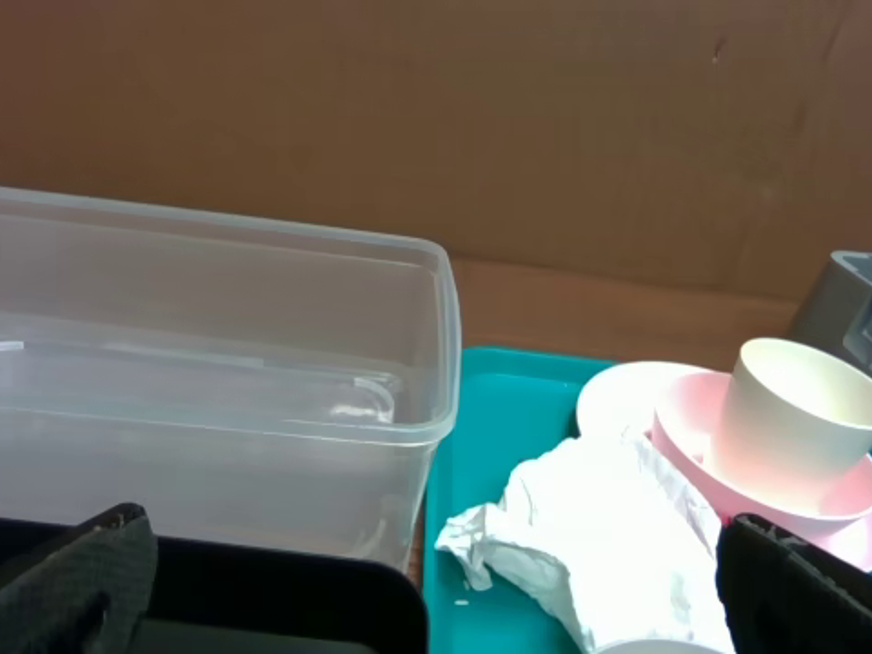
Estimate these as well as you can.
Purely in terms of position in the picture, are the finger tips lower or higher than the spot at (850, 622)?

In the picture, the finger tips appear higher than the spot at (850, 622).

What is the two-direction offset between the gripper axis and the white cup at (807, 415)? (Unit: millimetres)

Aligning the claw with the white cup at (807, 415) in the tool frame takes 178 mm to the right and 90 mm down.

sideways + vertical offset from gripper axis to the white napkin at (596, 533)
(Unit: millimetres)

Shift 71 mm to the right and 127 mm down.

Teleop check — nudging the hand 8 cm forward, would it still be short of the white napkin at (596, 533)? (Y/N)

Y.

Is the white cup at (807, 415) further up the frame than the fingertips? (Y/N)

Y.

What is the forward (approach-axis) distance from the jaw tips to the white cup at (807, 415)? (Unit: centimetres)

Looks like 16.6 cm.

